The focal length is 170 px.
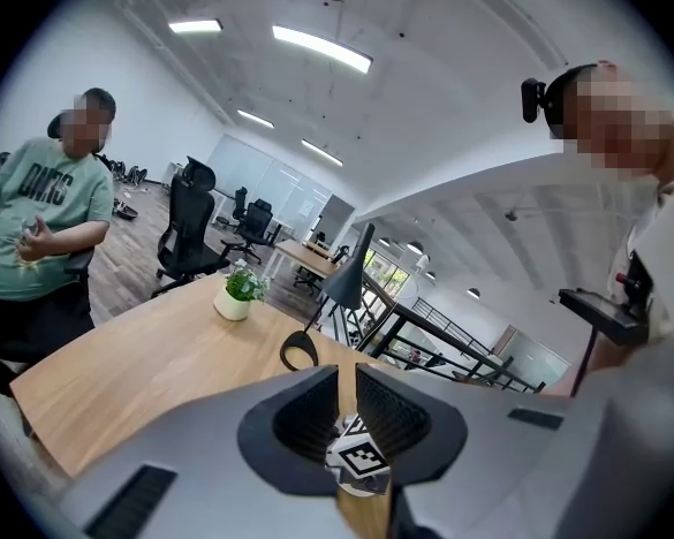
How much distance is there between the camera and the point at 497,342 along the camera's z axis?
4.17 m

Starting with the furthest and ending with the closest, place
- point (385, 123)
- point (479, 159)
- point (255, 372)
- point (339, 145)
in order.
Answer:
1. point (339, 145)
2. point (385, 123)
3. point (479, 159)
4. point (255, 372)

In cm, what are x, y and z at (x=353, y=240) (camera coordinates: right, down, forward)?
(56.2, -103.5, 602.3)

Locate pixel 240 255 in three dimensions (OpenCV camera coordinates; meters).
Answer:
(-1.776, -0.272, 2.979)

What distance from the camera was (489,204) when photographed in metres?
2.52

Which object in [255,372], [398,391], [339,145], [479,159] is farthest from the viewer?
[339,145]

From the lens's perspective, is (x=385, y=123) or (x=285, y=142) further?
(x=285, y=142)

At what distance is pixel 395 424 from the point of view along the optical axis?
63 millimetres

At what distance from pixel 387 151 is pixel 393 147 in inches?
10.08

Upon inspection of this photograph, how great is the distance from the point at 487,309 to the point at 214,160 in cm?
1016.1

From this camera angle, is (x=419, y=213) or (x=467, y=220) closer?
(x=467, y=220)

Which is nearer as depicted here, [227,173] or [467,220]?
[467,220]

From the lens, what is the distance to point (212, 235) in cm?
305.8

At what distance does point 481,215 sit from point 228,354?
4.39 m

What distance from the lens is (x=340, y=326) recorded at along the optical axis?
206.6 cm

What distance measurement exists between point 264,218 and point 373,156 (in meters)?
3.16

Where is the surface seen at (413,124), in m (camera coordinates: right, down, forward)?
(1.260, -2.490, 2.326)

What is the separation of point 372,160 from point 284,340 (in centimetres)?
499.6

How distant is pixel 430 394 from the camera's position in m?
0.06

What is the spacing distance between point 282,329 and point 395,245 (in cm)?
616.4

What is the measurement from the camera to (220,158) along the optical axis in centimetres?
431.3

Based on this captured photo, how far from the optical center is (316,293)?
3.47 metres

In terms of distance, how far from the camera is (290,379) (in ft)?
0.28
